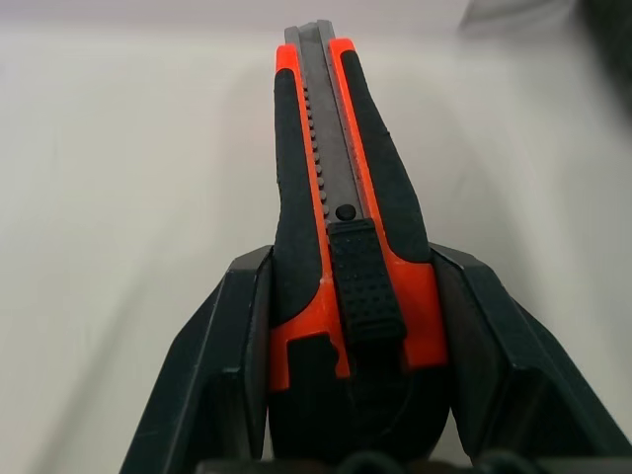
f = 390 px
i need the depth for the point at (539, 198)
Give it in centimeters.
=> About 12.9cm.
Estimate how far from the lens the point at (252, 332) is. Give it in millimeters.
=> About 66mm.
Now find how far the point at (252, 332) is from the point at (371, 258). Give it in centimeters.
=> About 3.1cm.
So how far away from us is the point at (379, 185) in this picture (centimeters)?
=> About 9.9cm.
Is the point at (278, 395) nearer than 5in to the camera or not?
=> Yep.
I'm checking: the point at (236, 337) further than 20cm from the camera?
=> Nope.
